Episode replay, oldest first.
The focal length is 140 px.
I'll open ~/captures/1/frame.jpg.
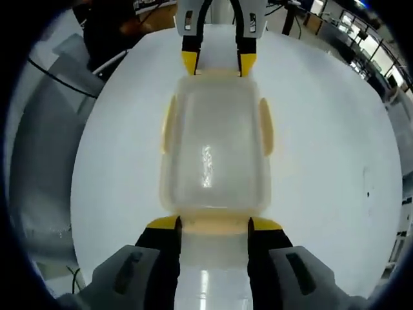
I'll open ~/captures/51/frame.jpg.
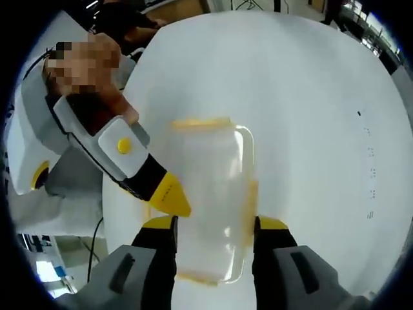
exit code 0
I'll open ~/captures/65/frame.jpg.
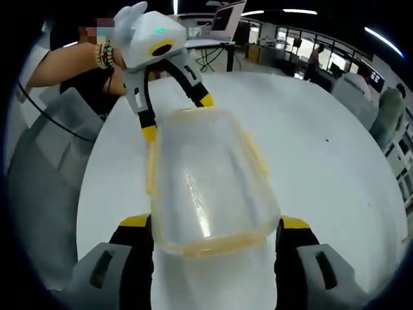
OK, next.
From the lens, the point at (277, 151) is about 240 mm away.
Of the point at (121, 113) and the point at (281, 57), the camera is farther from the point at (281, 57).
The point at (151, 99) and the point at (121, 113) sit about 105 mm from each other.
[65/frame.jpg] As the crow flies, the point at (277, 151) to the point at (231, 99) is 207 mm.
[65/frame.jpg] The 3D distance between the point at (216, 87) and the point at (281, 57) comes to 5109 mm.
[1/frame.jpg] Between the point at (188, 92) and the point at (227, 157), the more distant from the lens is the point at (188, 92).
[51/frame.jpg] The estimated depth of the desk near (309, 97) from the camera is 182 mm.
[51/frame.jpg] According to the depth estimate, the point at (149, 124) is 249 mm from the camera.
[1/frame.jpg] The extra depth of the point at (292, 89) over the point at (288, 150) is 30 mm.
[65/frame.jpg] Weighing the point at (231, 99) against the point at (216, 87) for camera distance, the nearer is the point at (231, 99).
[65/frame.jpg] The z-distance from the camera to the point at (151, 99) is 372 mm.
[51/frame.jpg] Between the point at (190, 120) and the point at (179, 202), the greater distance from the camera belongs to the point at (190, 120).
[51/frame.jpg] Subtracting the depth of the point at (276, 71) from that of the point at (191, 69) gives 48 mm.
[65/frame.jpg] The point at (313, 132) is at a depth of 286 mm.
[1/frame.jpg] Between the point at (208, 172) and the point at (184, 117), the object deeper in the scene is the point at (184, 117).
